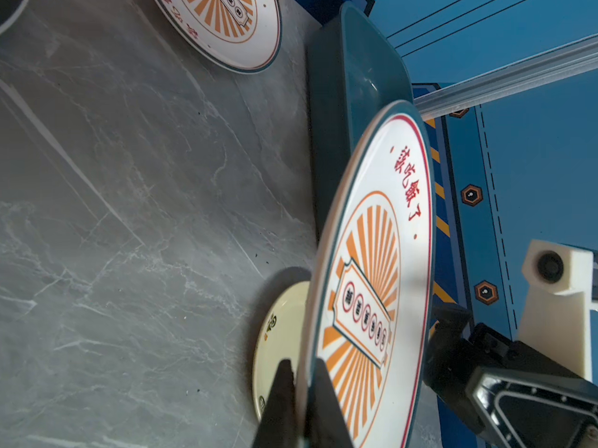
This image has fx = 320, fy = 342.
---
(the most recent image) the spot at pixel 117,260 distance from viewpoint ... 229 mm
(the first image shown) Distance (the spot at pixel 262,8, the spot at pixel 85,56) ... 218 mm
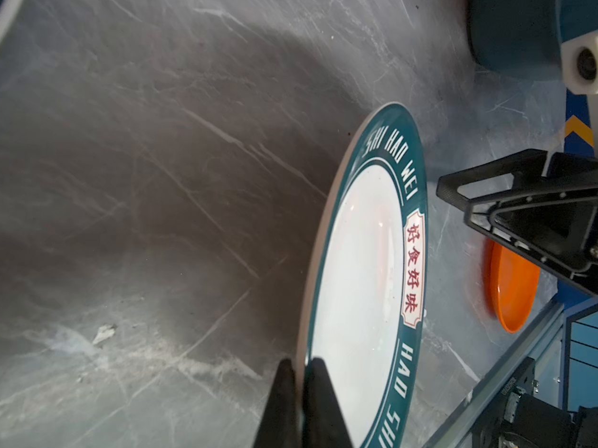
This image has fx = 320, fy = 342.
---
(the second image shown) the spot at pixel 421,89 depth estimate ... 251 mm
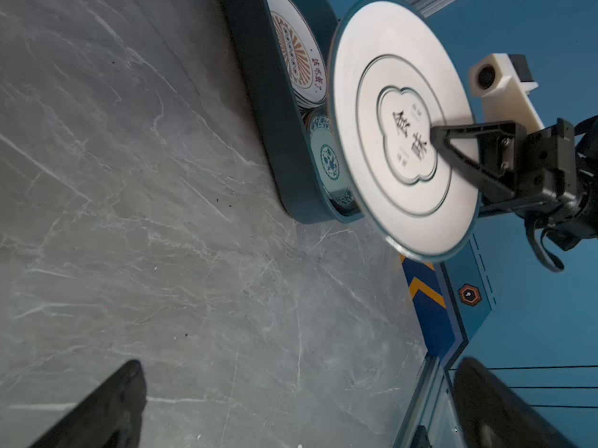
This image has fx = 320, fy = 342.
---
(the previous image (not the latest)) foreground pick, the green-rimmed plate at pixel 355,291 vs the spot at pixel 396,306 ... The green-rimmed plate at pixel 355,291
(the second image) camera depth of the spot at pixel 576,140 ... 583 mm
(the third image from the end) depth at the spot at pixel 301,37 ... 432 mm
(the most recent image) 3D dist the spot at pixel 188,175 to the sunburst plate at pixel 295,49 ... 284 mm
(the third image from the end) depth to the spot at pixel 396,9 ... 478 mm
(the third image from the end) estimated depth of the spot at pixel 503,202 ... 668 mm
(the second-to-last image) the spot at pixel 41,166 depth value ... 110 mm
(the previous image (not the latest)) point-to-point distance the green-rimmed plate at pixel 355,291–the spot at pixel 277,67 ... 115 mm
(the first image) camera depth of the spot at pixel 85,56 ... 220 mm
